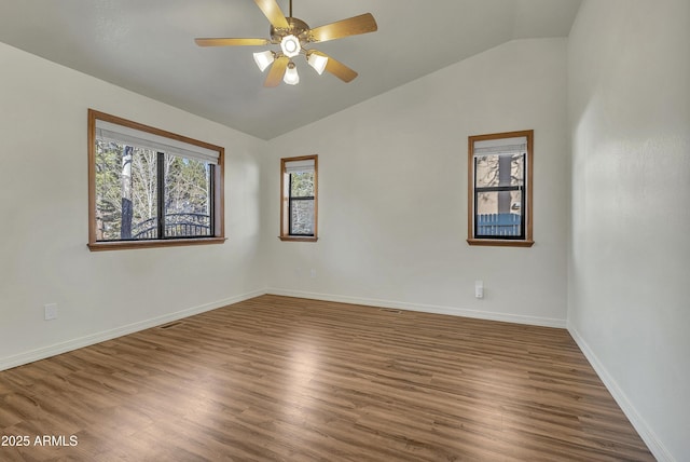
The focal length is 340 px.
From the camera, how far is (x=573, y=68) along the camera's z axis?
3391 millimetres

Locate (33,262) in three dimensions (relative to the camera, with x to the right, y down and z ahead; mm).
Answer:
(-2579, 264, 2779)

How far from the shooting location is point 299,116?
15.8ft

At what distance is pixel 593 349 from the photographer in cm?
269

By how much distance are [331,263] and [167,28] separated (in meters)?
3.34

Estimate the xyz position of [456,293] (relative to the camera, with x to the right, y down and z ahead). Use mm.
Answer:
(1390, 772, 4176)

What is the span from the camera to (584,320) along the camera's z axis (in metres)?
2.96

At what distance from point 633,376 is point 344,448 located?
66.9 inches

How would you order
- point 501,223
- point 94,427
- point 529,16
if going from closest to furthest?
point 94,427 → point 529,16 → point 501,223

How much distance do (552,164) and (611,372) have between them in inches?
88.2

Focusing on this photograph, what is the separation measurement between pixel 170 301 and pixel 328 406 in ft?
8.96

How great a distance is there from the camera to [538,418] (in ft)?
6.37

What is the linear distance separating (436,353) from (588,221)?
1.71 meters

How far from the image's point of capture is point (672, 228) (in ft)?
5.02

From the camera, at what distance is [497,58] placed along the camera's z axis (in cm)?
391

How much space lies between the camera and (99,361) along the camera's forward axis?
2785 mm

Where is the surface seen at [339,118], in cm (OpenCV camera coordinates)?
(-9, -165, 489)

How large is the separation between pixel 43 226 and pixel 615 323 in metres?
4.43

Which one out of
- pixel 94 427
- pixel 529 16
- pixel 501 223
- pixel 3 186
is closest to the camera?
pixel 94 427

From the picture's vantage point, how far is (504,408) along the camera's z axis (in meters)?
2.05

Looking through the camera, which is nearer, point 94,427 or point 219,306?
point 94,427

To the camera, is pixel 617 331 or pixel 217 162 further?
pixel 217 162
